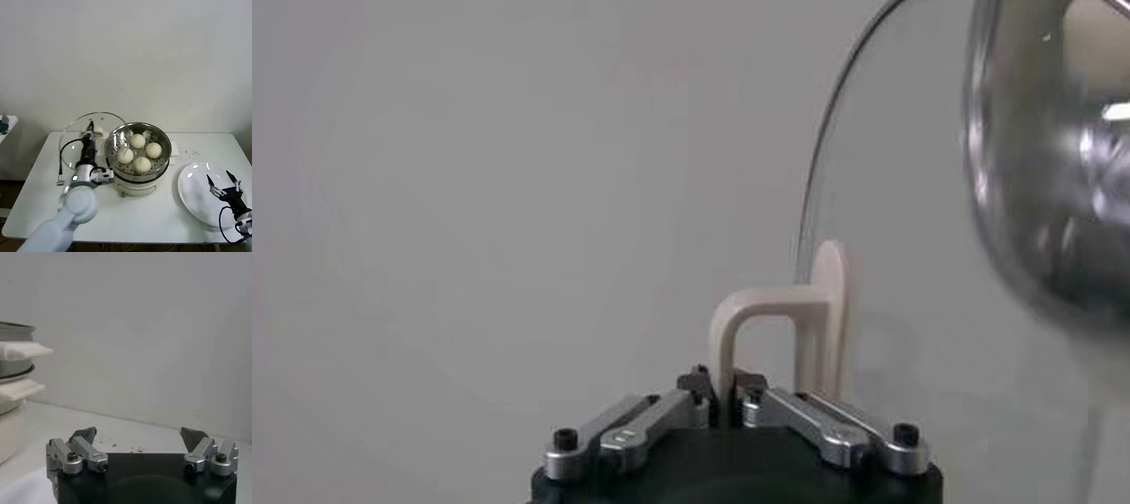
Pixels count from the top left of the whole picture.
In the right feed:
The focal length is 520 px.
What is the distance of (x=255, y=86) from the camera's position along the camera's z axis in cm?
56.3

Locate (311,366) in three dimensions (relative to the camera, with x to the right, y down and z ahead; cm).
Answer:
(-43.1, 13.1, 57.6)

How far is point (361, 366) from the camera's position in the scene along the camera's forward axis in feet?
1.866

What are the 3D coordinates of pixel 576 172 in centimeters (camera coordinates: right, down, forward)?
(-11.7, -8.1, 52.7)

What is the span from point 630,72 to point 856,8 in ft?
0.712

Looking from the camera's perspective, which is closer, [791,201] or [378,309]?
[791,201]

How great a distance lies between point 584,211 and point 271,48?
0.392 m

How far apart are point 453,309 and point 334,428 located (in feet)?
0.680

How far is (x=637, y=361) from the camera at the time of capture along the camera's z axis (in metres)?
0.538

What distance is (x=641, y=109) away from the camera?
0.509 meters

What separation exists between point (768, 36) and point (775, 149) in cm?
10.4

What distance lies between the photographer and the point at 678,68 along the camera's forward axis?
1.638 feet

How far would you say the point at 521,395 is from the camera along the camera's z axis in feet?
1.809

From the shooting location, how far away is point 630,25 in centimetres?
50.0

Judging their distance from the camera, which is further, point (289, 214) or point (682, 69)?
point (289, 214)

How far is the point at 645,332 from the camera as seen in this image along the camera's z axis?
53.4 centimetres

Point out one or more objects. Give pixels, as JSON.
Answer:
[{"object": "cream handle", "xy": [826, 325]}]
